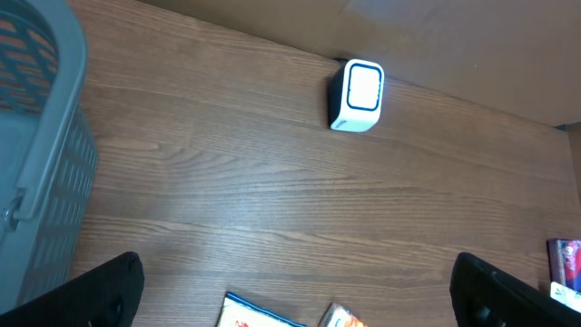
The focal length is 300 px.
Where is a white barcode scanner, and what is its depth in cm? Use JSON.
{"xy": [356, 86], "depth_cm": 55.4}
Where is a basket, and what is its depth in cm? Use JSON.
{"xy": [47, 141], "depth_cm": 20.1}
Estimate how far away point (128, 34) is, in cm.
49.5
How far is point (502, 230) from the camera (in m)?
0.74
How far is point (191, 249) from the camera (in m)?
0.47
